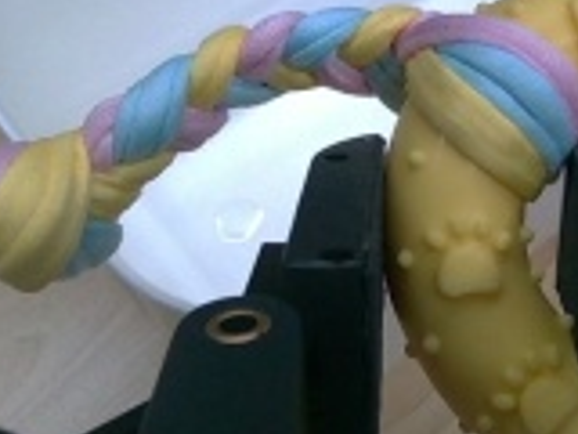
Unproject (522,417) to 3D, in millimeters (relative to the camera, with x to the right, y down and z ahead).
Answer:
(25, 21, 82)

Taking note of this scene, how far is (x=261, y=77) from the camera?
0.09 metres

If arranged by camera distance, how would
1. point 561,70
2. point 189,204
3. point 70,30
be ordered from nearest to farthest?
point 561,70, point 70,30, point 189,204

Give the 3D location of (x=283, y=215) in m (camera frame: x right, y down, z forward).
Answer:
(-0.001, -0.001, 0.324)

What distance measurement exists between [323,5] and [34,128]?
5.51 inches

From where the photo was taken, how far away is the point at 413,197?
0.08 m

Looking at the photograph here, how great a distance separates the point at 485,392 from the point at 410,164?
0.03 metres

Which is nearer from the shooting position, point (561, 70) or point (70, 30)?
point (561, 70)

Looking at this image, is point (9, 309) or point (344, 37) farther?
point (9, 309)

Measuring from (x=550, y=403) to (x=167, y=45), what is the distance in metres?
0.28

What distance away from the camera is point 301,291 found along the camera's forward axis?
2.78 inches

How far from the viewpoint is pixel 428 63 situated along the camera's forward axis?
0.08m

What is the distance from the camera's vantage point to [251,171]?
1.093ft

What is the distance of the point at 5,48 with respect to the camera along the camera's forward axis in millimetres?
278

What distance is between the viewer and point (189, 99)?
8.9cm

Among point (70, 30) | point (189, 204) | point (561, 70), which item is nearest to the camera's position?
point (561, 70)

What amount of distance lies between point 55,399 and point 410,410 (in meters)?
0.13

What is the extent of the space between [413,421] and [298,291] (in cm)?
23.3

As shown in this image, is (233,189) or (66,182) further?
(233,189)

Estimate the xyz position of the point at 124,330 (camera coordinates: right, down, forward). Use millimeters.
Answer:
(-60, 42, 308)

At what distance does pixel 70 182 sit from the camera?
3.40 inches

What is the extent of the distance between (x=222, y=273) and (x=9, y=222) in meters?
0.23

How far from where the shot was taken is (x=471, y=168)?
81mm
